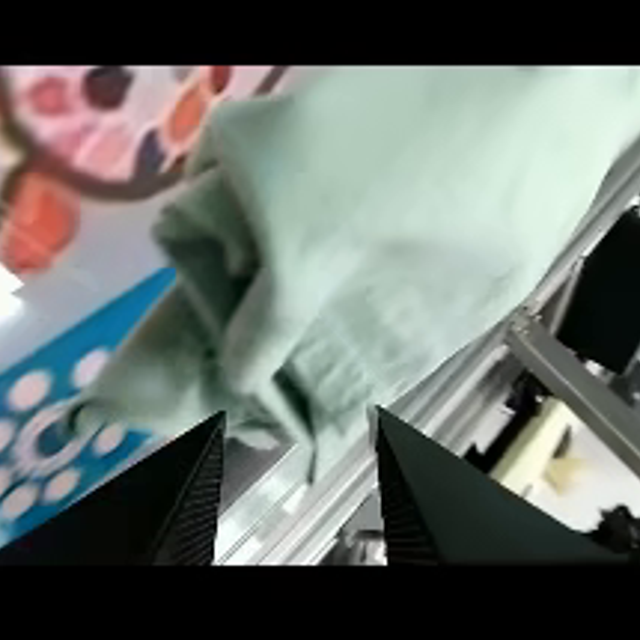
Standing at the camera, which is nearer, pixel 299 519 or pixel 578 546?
pixel 578 546

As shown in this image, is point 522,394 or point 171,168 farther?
point 522,394

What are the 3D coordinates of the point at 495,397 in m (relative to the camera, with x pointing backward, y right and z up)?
(-0.667, 0.162, -0.072)

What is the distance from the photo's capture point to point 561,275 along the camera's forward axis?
0.586 m

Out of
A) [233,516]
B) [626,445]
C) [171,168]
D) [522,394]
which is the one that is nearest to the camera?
[171,168]

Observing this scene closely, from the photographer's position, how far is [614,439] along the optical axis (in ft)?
1.572

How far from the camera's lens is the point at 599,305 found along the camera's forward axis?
2.118ft

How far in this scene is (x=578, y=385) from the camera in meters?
0.504

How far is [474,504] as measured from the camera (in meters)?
0.119

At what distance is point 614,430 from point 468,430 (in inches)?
6.82

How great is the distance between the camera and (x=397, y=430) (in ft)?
0.495

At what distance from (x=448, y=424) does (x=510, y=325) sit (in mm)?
106

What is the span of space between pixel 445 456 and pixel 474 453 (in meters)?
0.635

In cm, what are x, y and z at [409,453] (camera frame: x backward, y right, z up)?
(-14.2, 1.8, -2.6)

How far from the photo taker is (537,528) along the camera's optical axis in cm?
11.0

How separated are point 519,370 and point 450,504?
580 mm

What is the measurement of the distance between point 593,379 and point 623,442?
0.054 metres

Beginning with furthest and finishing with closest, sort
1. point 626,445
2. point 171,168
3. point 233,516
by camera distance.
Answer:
point 626,445, point 233,516, point 171,168

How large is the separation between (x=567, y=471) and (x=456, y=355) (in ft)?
4.718

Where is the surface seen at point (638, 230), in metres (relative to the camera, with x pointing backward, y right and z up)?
(-0.634, 0.278, 0.078)

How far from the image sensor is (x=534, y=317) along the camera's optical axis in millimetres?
549

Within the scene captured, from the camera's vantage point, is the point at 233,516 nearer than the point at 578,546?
No

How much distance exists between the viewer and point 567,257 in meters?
0.593
